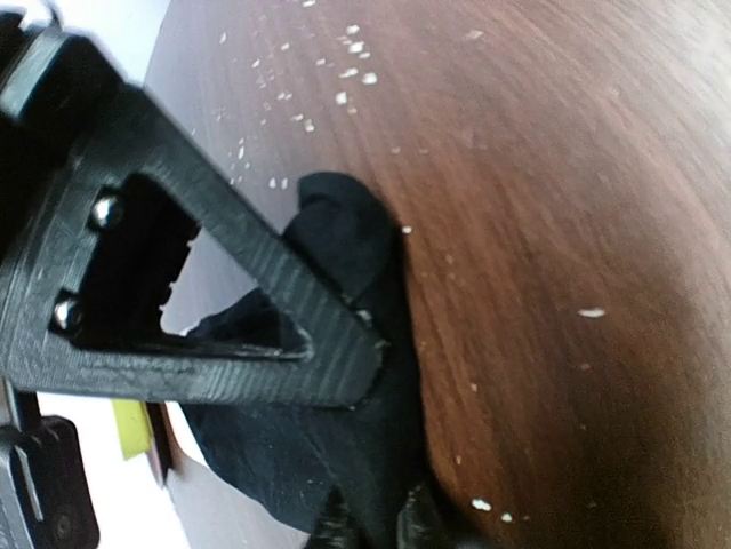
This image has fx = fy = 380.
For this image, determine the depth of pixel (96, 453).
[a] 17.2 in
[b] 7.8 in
a
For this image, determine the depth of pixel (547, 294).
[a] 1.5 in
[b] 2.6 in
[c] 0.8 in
b
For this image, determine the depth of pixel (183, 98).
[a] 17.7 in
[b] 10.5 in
b
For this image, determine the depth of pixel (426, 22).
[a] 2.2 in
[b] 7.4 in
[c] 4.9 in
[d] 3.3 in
d
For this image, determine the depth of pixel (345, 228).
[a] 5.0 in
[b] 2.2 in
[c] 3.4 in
c
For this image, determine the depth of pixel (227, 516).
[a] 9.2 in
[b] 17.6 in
a
